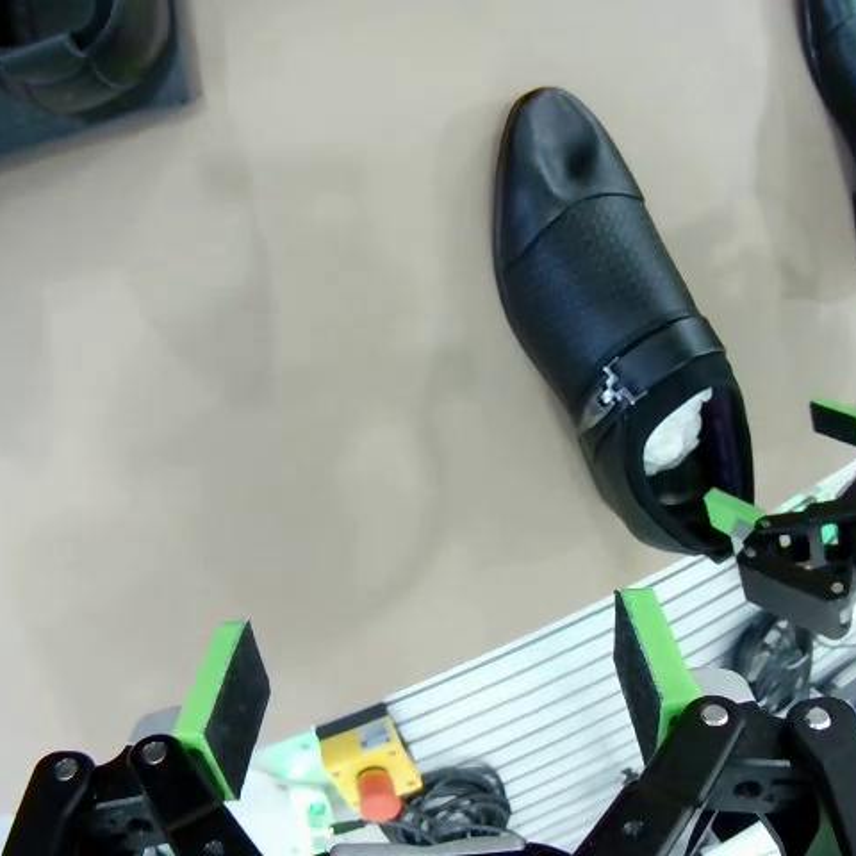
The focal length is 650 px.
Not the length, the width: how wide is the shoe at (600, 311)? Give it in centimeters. 9 centimetres
